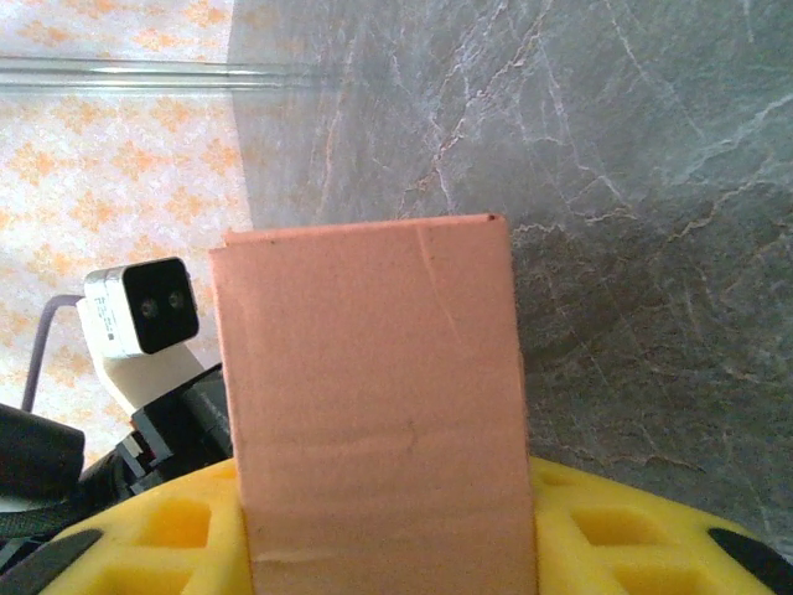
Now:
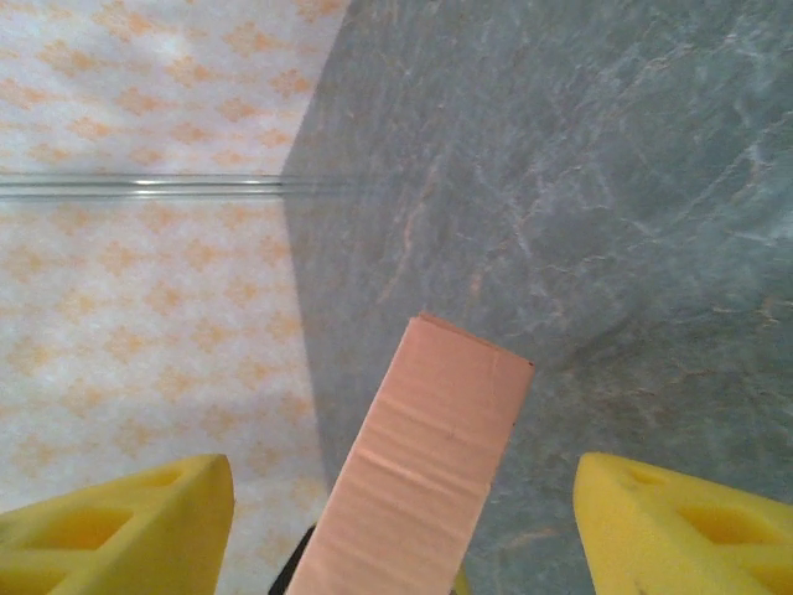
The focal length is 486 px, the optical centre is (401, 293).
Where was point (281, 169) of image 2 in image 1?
[226, 56]
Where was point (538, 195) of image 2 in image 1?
[463, 109]
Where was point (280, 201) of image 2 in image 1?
[228, 96]
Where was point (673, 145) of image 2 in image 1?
[689, 19]
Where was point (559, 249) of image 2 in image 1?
[487, 204]
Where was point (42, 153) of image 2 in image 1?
out of view
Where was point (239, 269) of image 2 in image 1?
[183, 178]
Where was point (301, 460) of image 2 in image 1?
hidden
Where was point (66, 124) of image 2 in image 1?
out of view
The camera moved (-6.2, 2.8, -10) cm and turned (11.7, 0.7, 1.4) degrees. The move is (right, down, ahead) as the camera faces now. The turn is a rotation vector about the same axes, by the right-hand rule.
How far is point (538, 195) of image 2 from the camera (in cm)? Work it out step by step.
In image 1: (463, 109)
Lens distortion: small
Without the rotation = (463, 109) rotated by (-11.7, -0.7, -1.4) degrees = (451, 215)
Parallax in x = 451 - 538 = -87 px
Pixels from centre = 451 - 401 = 50 px
Depth = (focal length × move right - pixels from centre × move ahead) / parallax = (486 × (-6.2) - 50 × (-10)) / (-87) = (-3013.2 - (-500)) / (-87) = -2513.2 / (-87) = 28.9 cm
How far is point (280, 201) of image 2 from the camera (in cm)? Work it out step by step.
In image 1: (228, 96)
Lens distortion: small
Without the rotation = (228, 96) rotated by (-11.7, -0.7, -1.4) degrees = (228, 208)
Parallax in x = 228 - 280 = -52 px
Pixels from centre = 228 - 401 = -173 px
Depth = (focal length × move right - pixels from centre × move ahead) / parallax = (486 × (-6.2) - (-173) × (-10)) / (-52) = (-3013.2 - 1730) / (-52) = -4743.2 / (-52) = 91.2 cm
